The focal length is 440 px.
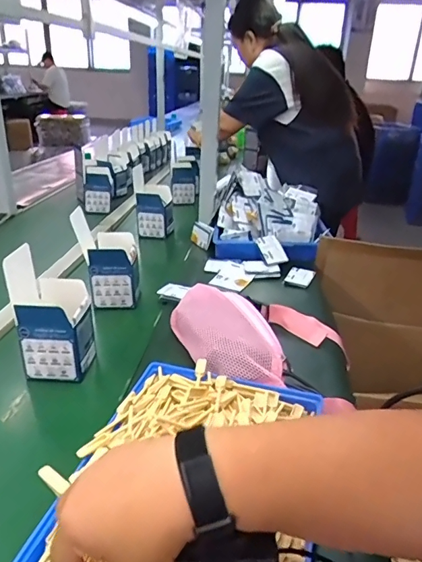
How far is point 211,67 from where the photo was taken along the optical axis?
41.78 inches

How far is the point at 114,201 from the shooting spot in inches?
61.02

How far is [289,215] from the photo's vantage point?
105.9cm

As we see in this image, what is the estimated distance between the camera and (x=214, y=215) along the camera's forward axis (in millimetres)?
1108

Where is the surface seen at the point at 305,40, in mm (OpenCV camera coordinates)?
(308, -786, 1447)

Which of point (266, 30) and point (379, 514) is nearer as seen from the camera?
point (379, 514)

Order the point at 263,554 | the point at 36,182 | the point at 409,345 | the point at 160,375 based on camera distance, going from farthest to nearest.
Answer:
the point at 36,182
the point at 409,345
the point at 160,375
the point at 263,554

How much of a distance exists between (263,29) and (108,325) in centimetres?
117.7

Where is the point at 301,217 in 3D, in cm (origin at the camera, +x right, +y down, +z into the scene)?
(21.4, -14.9, 104.2)

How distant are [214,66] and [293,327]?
681 mm

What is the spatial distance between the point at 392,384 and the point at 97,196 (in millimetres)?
980

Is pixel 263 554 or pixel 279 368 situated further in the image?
pixel 279 368

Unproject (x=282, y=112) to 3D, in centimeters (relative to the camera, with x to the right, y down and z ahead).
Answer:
(23.5, -55.7, 145.8)

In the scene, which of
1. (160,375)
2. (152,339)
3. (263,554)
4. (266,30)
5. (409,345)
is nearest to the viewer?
(263,554)

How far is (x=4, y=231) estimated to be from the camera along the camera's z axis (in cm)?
122.4

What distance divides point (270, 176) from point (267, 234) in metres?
1.010

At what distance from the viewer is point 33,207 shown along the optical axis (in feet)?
4.391

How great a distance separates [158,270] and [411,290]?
63.6 centimetres

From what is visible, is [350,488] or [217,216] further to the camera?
[217,216]

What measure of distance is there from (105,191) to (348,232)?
4.661ft

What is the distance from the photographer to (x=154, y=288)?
1214 mm

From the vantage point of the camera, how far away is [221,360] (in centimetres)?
60.0

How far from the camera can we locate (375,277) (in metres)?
0.988
